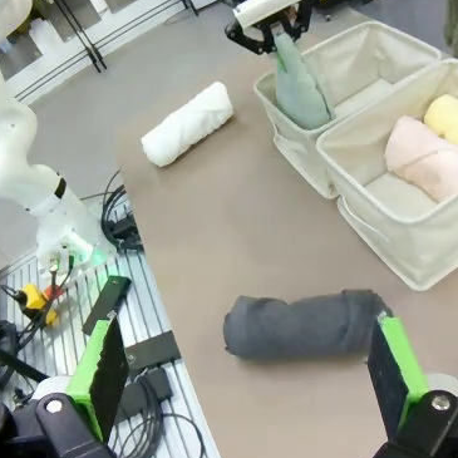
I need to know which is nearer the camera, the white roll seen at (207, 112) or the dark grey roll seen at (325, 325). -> the dark grey roll
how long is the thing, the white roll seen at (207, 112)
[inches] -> 8.5 inches
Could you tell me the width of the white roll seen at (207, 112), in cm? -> 7.9 centimeters
